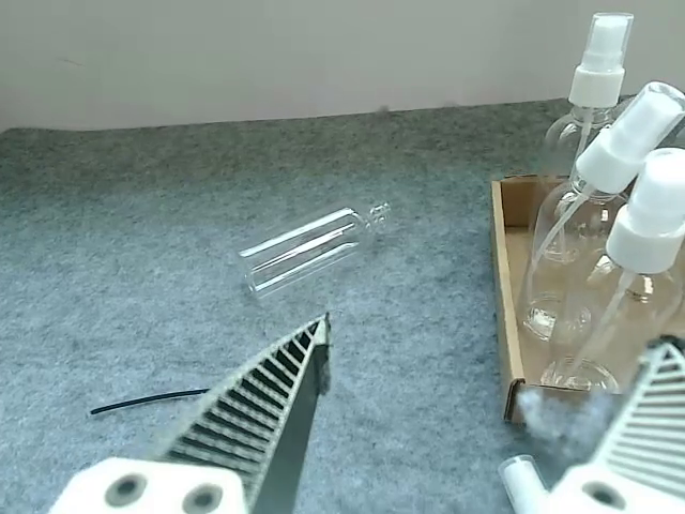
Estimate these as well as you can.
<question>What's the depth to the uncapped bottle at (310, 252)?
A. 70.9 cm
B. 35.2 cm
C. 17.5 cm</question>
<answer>B</answer>
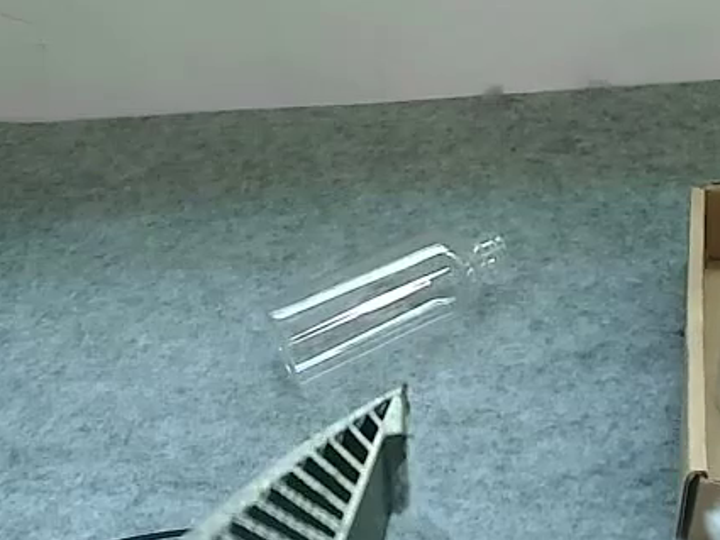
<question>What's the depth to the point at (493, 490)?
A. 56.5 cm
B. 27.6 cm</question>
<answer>B</answer>
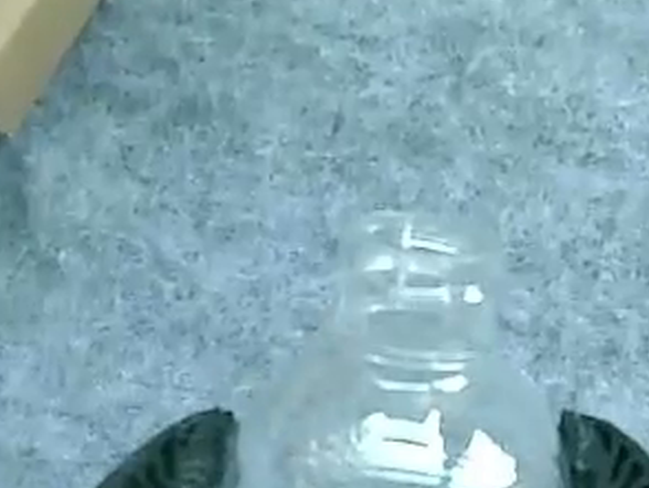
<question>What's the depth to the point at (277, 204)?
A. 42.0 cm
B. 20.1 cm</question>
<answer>B</answer>
